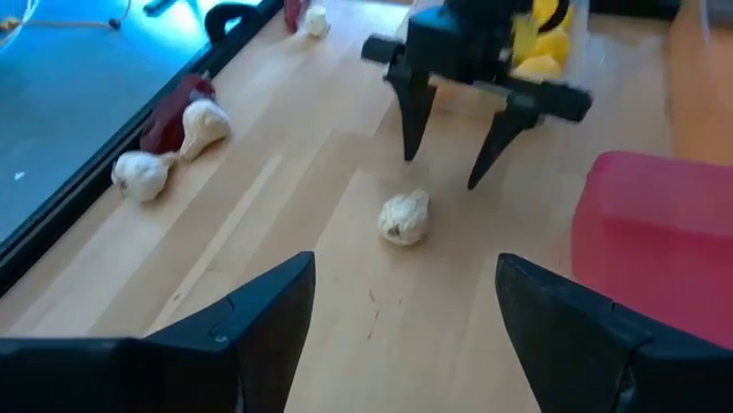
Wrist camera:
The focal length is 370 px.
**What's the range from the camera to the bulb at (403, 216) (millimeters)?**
295 mm

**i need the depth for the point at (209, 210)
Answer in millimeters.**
360 mm

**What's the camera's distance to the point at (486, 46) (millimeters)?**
230 mm

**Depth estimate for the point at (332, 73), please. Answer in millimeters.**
469 mm

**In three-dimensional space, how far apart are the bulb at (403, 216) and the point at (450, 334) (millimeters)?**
96 mm

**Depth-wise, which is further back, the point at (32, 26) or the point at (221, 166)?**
The point at (32, 26)

